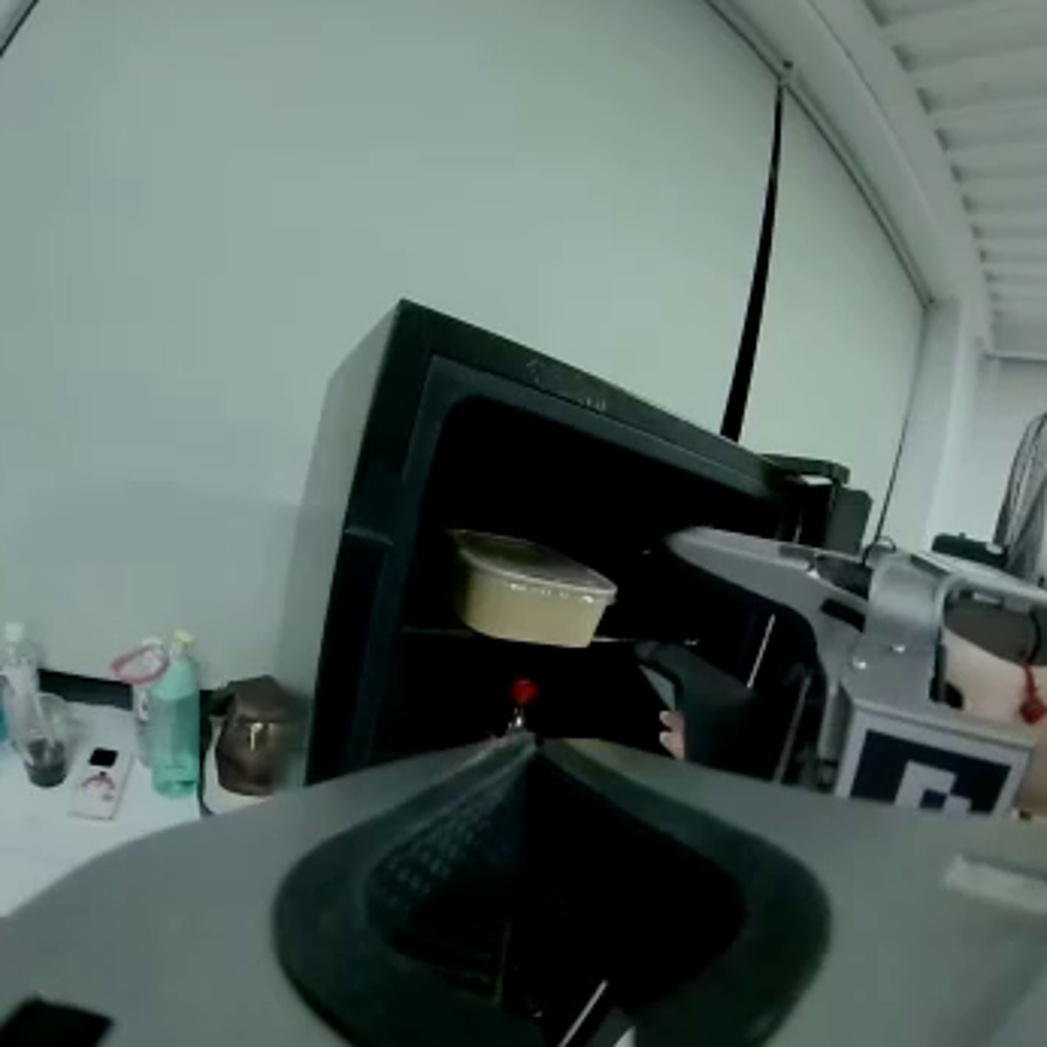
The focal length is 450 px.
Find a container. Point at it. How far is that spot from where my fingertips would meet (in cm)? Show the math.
Where the fingertips would meet: at (552, 726), depth ≈ 11.0 cm
Container: at (518, 591), depth ≈ 29.4 cm
Ahead = object depth − fingertip depth = 29.4 − 11.0 = 18.4 cm
Right of the fingertips ≈ -1.0 cm
Down from the fingertips ≈ -0.5 cm
Total distance = √(ahead² + right² + down²) = √(18.4² + (-1.0)² + (-0.5)²) = 18.4 cm
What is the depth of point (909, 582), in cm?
14.6
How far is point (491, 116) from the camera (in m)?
0.711
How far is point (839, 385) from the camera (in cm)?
154.6
